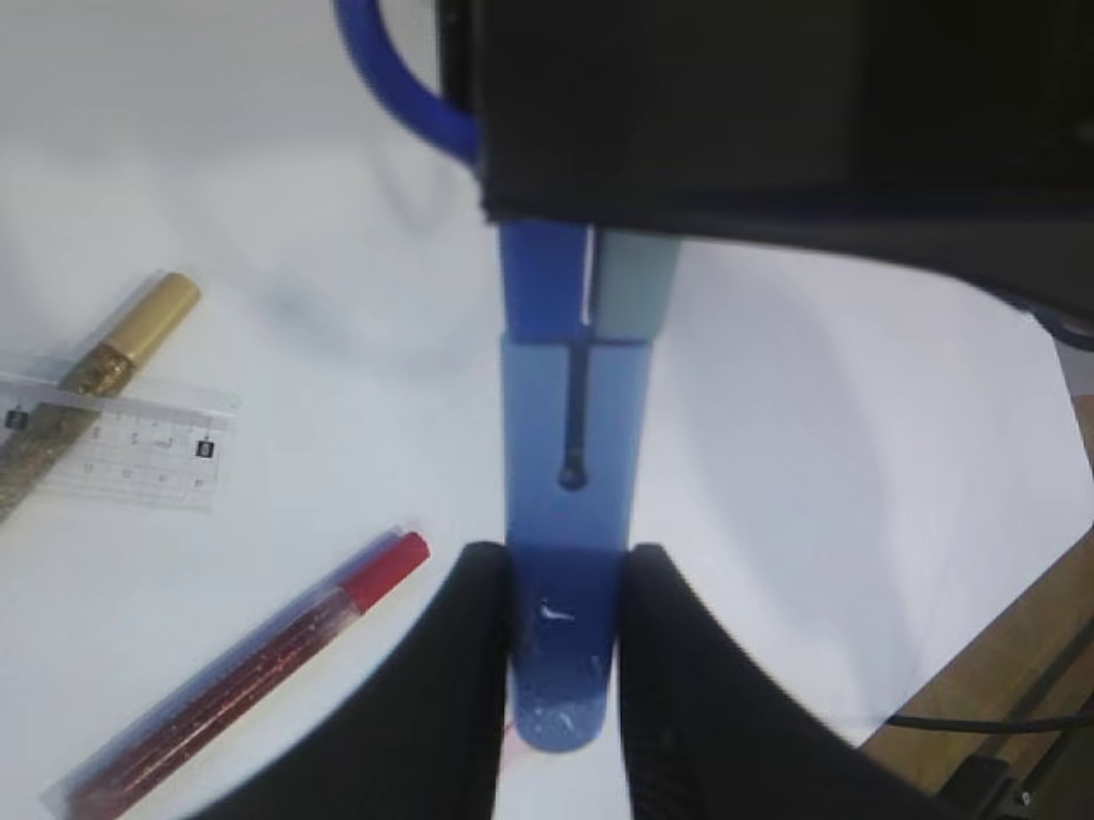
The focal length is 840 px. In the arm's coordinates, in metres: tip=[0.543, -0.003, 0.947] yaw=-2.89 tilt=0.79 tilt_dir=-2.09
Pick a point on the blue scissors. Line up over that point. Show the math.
Blue scissors: at (587, 289)
Going straight down, the gripper lands at: (564, 603)
Gap right in the picture: about -0.022 m, after correcting for the viewing angle (in raw pixels, the point is right of the landing spot)
Gap up in the picture: about 0.036 m
Picture right, in the arm's axes = (cos(yaw), sin(yaw)) = (cos(-2.89), sin(-2.89)) = (-0.969, -0.249)
Picture up, in the arm's axes = (-sin(yaw), cos(yaw)) = (0.249, -0.969)
Move = gap right * picture right + gap up * picture up = -0.022 * (-0.969, -0.249) + 0.036 * (0.249, -0.969) = (0.030, -0.029) m
Goal = tip + move = (0.543, -0.003) + (0.030, -0.029) = (0.573, -0.032) m
Distance to move = sqrt(0.030^2 + (-0.029)^2) = 0.042 m
Already lined up (within 0.02 m)? 0.042 >= 0.02, so no
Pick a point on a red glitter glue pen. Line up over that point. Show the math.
Red glitter glue pen: at (173, 733)
Going straight down, the gripper lands at: (564, 603)
Gap right in the picture: about -0.011 m
Gap up in the picture: about -0.051 m
Picture right, in the arm's axes = (cos(yaw), sin(yaw)) = (cos(-2.89), sin(-2.89)) = (-0.969, -0.249)
Picture up, in the arm's axes = (-sin(yaw), cos(yaw)) = (0.249, -0.969)
Move = gap right * picture right + gap up * picture up = -0.011 * (-0.969, -0.249) + (-0.051) * (0.249, -0.969) = (-0.002, 0.052) m
Goal = tip + move = (0.543, -0.003) + (-0.002, 0.052) = (0.541, 0.049) m
Distance to move = sqrt((-0.002)^2 + 0.052^2) = 0.052 m
Already lined up (within 0.02 m)? 0.052 >= 0.02, so no
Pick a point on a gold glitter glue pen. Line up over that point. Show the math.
Gold glitter glue pen: at (108, 368)
Going straight down, the gripper lands at: (564, 603)
Gap right in the picture: about -0.038 m
Gap up in the picture: about 0.056 m
Picture right, in the arm's axes = (cos(yaw), sin(yaw)) = (cos(-2.89), sin(-2.89)) = (-0.969, -0.249)
Picture up, in the arm's axes = (-sin(yaw), cos(yaw)) = (0.249, -0.969)
Move = gap right * picture right + gap up * picture up = -0.038 * (-0.969, -0.249) + 0.056 * (0.249, -0.969) = (0.051, -0.045) m
Goal = tip + move = (0.543, -0.003) + (0.051, -0.045) = (0.594, -0.048) m
Distance to move = sqrt(0.051^2 + (-0.045)^2) = 0.068 m
Already lined up (within 0.02 m)? 0.068 >= 0.02, so no
